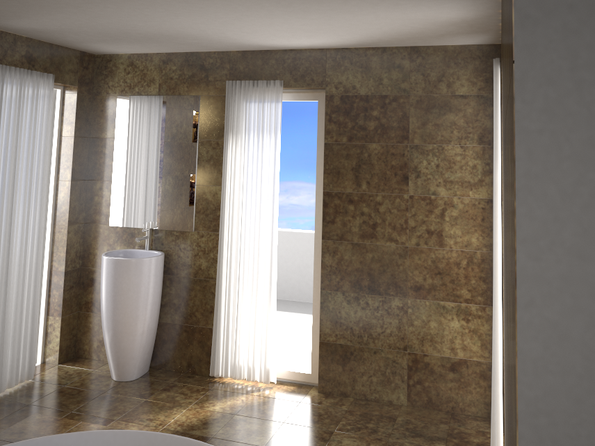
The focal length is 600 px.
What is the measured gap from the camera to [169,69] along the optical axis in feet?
15.8

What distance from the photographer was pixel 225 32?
3.91 m

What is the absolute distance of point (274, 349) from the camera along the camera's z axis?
4.75 m

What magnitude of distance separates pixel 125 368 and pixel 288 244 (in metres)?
2.96

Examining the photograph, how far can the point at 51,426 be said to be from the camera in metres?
3.80

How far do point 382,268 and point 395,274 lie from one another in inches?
3.8

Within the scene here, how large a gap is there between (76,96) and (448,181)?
10.0 ft

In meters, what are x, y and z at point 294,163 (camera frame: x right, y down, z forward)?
(-0.10, -1.90, 19.49)

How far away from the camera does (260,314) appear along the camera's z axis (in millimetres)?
4732

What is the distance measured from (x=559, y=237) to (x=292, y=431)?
3820 millimetres

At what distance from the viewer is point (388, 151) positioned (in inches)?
170

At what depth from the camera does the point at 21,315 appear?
15.1 ft

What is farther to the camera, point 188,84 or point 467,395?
point 188,84

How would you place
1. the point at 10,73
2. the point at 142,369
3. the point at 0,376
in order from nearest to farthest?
1. the point at 10,73
2. the point at 0,376
3. the point at 142,369

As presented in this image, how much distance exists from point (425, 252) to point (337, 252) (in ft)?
2.07

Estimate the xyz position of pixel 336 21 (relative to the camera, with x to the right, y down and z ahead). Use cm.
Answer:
(23, -119, 346)

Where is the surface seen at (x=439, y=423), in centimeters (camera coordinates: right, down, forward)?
(92, 125, 422)

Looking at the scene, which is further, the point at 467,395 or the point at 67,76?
the point at 67,76

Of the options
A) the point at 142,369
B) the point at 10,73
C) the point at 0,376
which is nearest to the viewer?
the point at 10,73

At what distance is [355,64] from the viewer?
14.2ft

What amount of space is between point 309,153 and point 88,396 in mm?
15508

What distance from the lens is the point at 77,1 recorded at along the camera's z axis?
3142 millimetres

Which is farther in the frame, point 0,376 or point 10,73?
point 0,376
